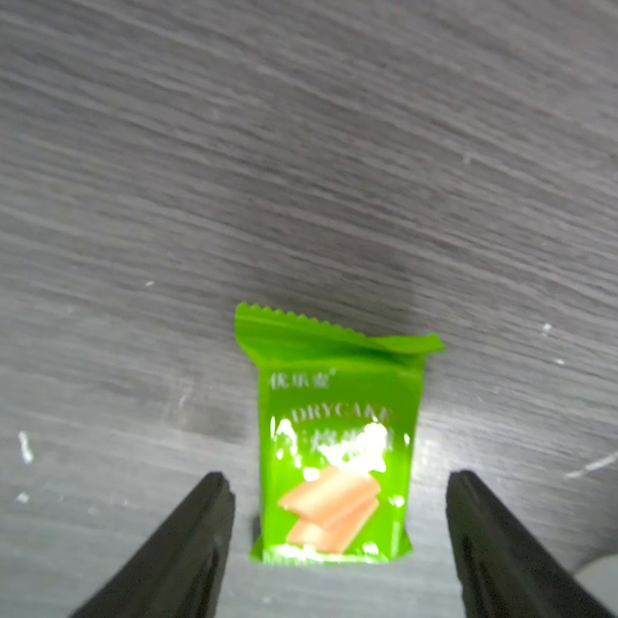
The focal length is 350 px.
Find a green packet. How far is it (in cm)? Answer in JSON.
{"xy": [339, 382], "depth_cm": 8.9}
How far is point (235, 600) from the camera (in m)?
0.12
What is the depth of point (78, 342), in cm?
9.6
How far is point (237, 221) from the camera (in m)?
0.09
